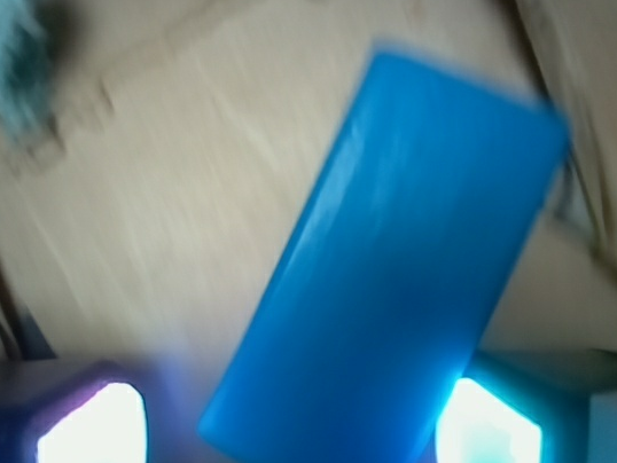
**Question:** Say how far the blue block at 384,280 is from the point at 163,164. In mm, please. Leave out the unit.
**Answer:** 44

**Question:** Where along the depth axis is the blue block at 384,280, counting from the camera in mm? Leave out the unit.
**Answer:** 52

**Question:** The point at 179,158 from the point at 198,210, distance in mm? Leave out the unit.
**Answer:** 10

**Question:** distance camera the point at 413,140
In mm, please. Leave out the unit.
**Answer:** 53

**Question:** What depth would a depth sensor at the camera report for the point at 179,158 in mm? Leave out the unit.
**Answer:** 67

**Question:** From the camera, how far is the point at 198,140 in mm? Leave out the unit.
**Answer:** 67

**Question:** Is the point at 535,186 less than 30 mm from the camera?
**Answer:** no

